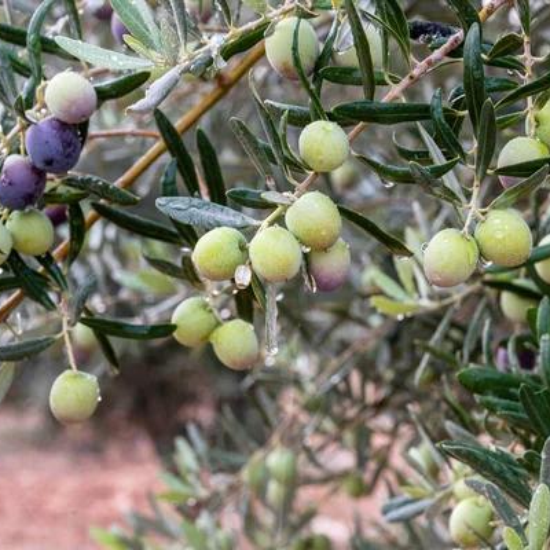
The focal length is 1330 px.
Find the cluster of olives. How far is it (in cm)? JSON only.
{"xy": [32, 175], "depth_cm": 50.3}
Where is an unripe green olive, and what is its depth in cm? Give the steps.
Location: (286, 44)
Opposite edges: (285, 77), (297, 18)
Apparent size = √((297 - 285)² + (77 - 18)²) = 60 px
True size ≈ 2.1 cm
Depth = focal length × true size / apparent size = 1330 × 2.1 / 60 = 46.5 cm
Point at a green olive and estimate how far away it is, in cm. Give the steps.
Location: (503, 238)
Opposite edges: (486, 216), (524, 261)
Apparent size = √((524 - 486)² + (261 - 216)²) = 59 px
True size ≈ 2.0 cm
Depth = focal length × true size / apparent size = 1330 × 2.0 / 59 = 45.1 cm
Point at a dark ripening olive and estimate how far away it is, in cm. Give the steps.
Location: (52, 145)
Opposite edges: (30, 127), (74, 162)
Apparent size = √((74 - 30)² + (162 - 127)²) = 56 px
True size ≈ 2.1 cm
Depth = focal length × true size / apparent size = 1330 × 2.1 / 56 = 49.9 cm
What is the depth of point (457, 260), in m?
0.44
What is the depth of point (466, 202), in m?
0.46
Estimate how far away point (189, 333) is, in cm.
54.0
